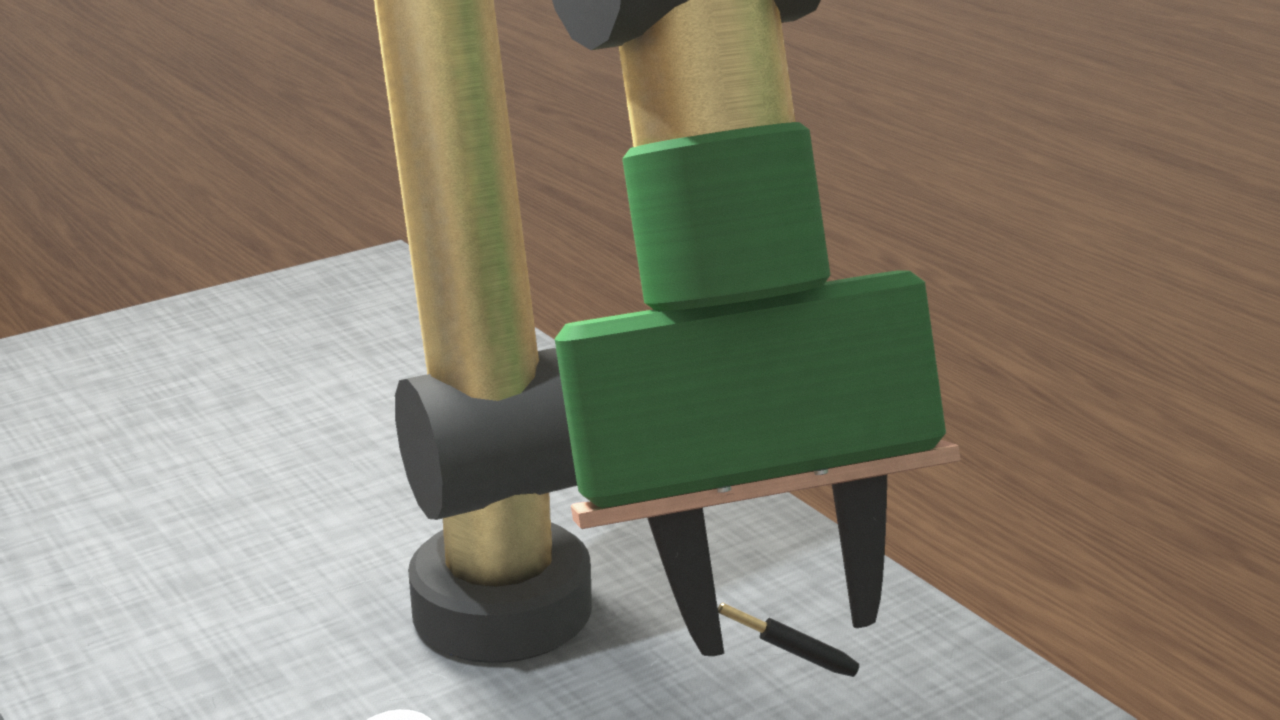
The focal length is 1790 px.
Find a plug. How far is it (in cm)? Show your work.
Location: (795, 642)
Edge pixels: (719, 607), (857, 671)
Size in pixels = √((857 - 719)² + (671 - 607)²) = 152 px
Real size ≈ 5.4 cm
Distance from the camera = focal length · real size / size in pixels = 1790 · 5.4 / 152 = 63.6 cm
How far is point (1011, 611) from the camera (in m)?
2.150
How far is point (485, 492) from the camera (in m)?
0.859
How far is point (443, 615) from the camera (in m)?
0.887
